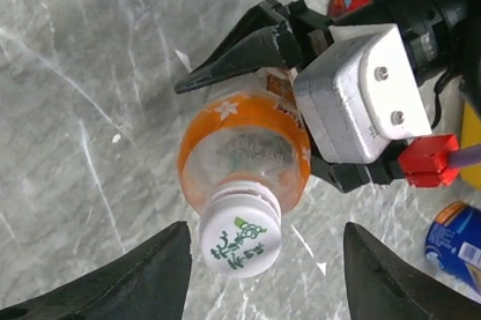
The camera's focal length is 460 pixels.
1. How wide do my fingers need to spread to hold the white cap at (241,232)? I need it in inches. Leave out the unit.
1.1
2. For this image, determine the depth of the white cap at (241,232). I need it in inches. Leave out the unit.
6.3
